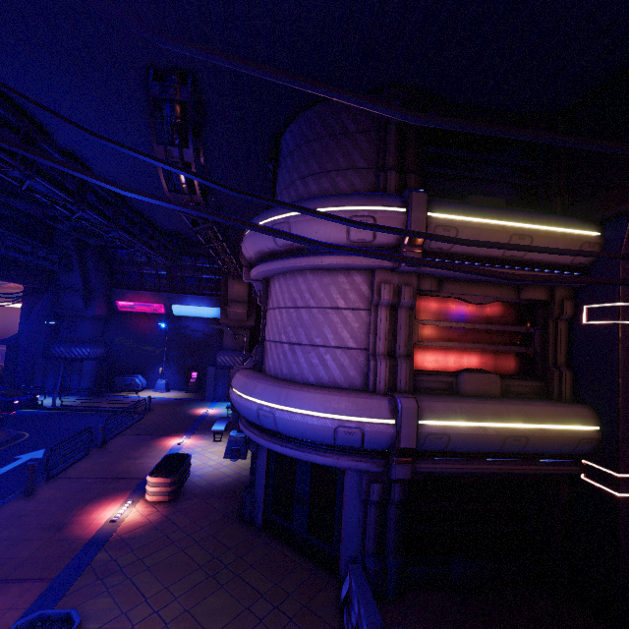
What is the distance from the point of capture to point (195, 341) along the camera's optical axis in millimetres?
29391

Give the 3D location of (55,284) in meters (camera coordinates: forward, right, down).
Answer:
(26.92, -22.17, -2.57)

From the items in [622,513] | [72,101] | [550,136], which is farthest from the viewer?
[72,101]

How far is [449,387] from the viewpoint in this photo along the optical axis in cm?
808

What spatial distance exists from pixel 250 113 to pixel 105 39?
12.3ft

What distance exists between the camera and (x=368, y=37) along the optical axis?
23.1 feet

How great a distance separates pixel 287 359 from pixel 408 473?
4.00 meters

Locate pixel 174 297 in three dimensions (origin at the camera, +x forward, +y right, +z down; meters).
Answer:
(28.31, -12.61, -1.55)

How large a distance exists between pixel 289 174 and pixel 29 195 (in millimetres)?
15154

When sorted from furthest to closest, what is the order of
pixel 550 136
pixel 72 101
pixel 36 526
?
pixel 72 101 → pixel 36 526 → pixel 550 136

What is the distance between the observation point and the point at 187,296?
93.4 ft

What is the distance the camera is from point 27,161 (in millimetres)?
9133

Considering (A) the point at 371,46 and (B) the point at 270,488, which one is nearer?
(A) the point at 371,46

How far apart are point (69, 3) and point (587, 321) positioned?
14.0m

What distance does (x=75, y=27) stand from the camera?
7.25m

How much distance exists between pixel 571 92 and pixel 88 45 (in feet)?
40.2

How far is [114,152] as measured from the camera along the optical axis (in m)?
12.6

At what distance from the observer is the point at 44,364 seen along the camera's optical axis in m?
24.3

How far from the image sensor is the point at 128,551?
8.24 metres

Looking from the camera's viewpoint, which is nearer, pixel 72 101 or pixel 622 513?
pixel 622 513

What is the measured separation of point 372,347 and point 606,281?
635 cm

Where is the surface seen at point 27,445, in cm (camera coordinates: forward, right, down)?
(1502, -1373, 627)

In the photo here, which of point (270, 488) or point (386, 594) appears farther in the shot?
point (270, 488)
